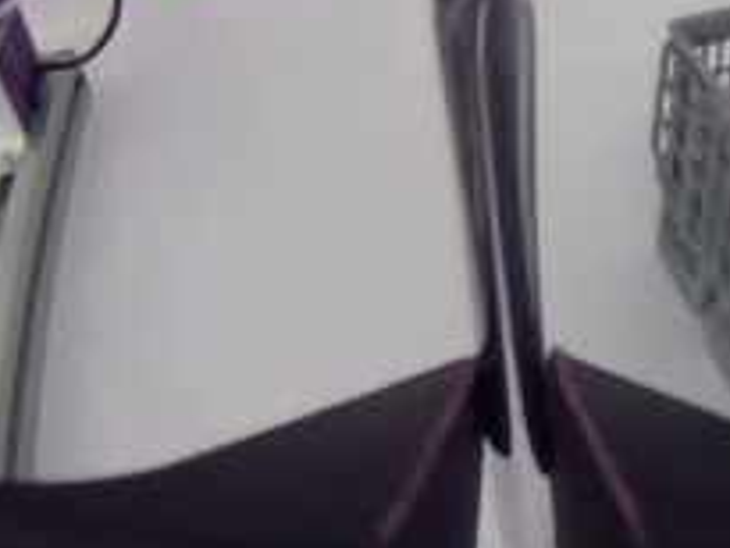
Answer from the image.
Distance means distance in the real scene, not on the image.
- d(the spot at pixel (x=62, y=304), the spot at pixel (x=692, y=261)): 30.1 centimeters
- lens-to-spot at pixel (x=169, y=368) distance: 36.1 centimeters
- the spot at pixel (x=329, y=1) range from camera: 54.6 centimeters
- depth reading for the spot at pixel (x=632, y=129): 41.0 centimeters
- nearer of the spot at pixel (x=62, y=304) and the spot at pixel (x=692, y=261): The spot at pixel (x=692, y=261)
